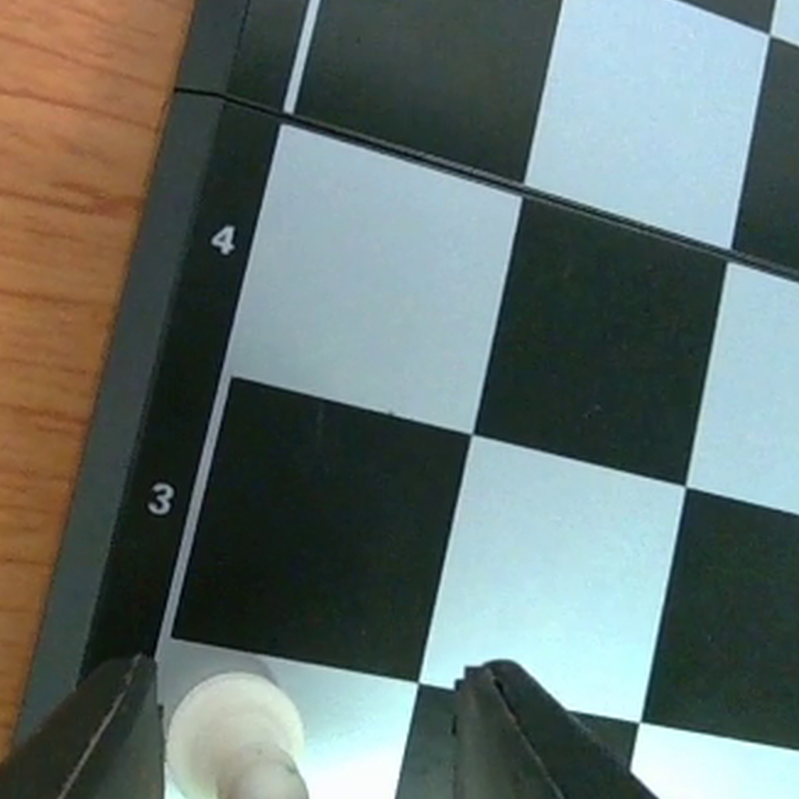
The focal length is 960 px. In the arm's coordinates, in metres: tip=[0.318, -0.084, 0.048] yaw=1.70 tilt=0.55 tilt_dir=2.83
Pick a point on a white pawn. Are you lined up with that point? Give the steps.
White pawn: pixel (234, 736)
Spot straight below the gripper: (275, 681)
Gap right in the picture ≈ -0.006 m
Gap up in the picture ≈ -0.004 m
Picture right, in the arm's axes = (cos(yaw), sin(yaw)) = (cos(1.70), sin(1.70)) = (-0.129, 0.992)
Picture up, in the arm's axes = (-sin(yaw), cos(yaw)) = (-0.992, -0.129)
Move = gap right * picture right + gap up * picture up = -0.006 * (-0.129, 0.992) + (-0.004) * (-0.992, -0.129) = (0.005, -0.005) m
Target = tip + move = (0.318, -0.084) + (0.005, -0.005) = (0.323, -0.089) m
Distance to move = sqrt(0.005^2 + (-0.005)^2) = 0.007 m
Lined up (within 0.02 m)? 0.007 < 0.02, so yes
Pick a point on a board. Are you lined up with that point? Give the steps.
Board: pixel (604, 322)
Spot straight below the gripper: (275, 681)
Gap right in the picture ≈ 0.044 m
Gap up in the picture ≈ 0.044 m
Picture right, in the arm's axes = (cos(yaw), sin(yaw)) = (cos(1.70), sin(1.70)) = (-0.129, 0.992)
Picture up, in the arm's axes = (-sin(yaw), cos(yaw)) = (-0.992, -0.129)
Move = gap right * picture right + gap up * picture up = 0.044 * (-0.129, 0.992) + 0.044 * (-0.992, -0.129) = (-0.049, 0.038) m
Target = tip + move = (0.318, -0.084) + (-0.049, 0.038) = (0.269, -0.046) m
Distance to move = sqrt((-0.049)^2 + 0.038^2) = 0.062 m
Lined up (within 0.02 m)? 0.062 >= 0.02, so no
